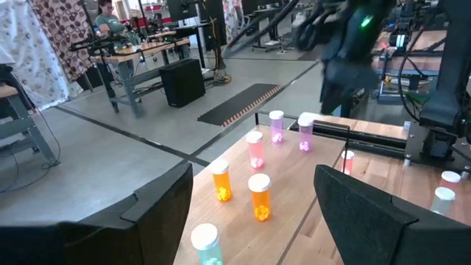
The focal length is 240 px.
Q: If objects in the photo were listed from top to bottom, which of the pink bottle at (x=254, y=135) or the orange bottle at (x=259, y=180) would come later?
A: the orange bottle
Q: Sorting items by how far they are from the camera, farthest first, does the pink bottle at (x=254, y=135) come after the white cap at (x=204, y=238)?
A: no
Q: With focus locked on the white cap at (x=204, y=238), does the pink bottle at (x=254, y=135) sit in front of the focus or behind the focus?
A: behind the focus
